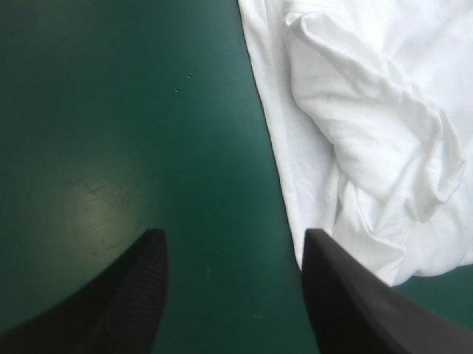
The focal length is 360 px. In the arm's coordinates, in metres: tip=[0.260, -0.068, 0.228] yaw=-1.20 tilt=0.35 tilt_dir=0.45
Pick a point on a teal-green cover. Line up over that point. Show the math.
Teal-green cover: pixel (111, 110)
Going straight down, the gripper lands at: (241, 197)
Gap right in the picture ≈ -0.096 m
Gap up in the picture ≈ 0.067 m
Picture right, in the arm's axes = (cos(yaw), sin(yaw)) = (cos(-1.20), sin(-1.20)) = (0.362, -0.932)
Picture up, in the arm's axes = (-sin(yaw), cos(yaw)) = (0.932, 0.362)
Move = gap right × picture right + gap up × picture up = -0.096 × (0.362, -0.932) + 0.067 × (0.932, 0.362) = (0.028, 0.114) m
New position = tip + move = (0.260, -0.068) + (0.028, 0.114) = (0.288, 0.046) m
Distance to move = √(0.028² + 0.114²) = 0.117 m
Lined up to begin with (within 0.02 m)? 0.117 ≥ 0.02, so no
